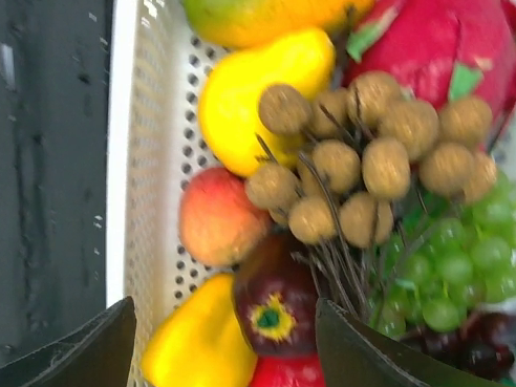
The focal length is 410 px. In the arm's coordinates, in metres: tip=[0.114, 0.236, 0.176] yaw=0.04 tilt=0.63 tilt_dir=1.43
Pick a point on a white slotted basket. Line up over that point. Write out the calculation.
White slotted basket: pixel (160, 67)
Where the gripper would land: (203, 247)
Offset right in the image ≈ -0.022 m
Offset up in the image ≈ 0.105 m
Image right, in the arm's axes = (cos(yaw), sin(yaw)) = (cos(0.04), sin(0.04)) = (0.999, 0.040)
Image up, in the arm's axes = (-sin(yaw), cos(yaw)) = (-0.040, 0.999)
Move = offset right * image right + offset up * image up = -0.022 * (0.999, 0.040) + 0.105 * (-0.040, 0.999) = (-0.026, 0.104) m
Target = tip + move = (0.114, 0.236) + (-0.026, 0.104) = (0.088, 0.340) m
Distance to move = sqrt((-0.026)^2 + 0.104^2) = 0.107 m
Lined up before the move (within 0.02 m)? 0.107 >= 0.02, so no
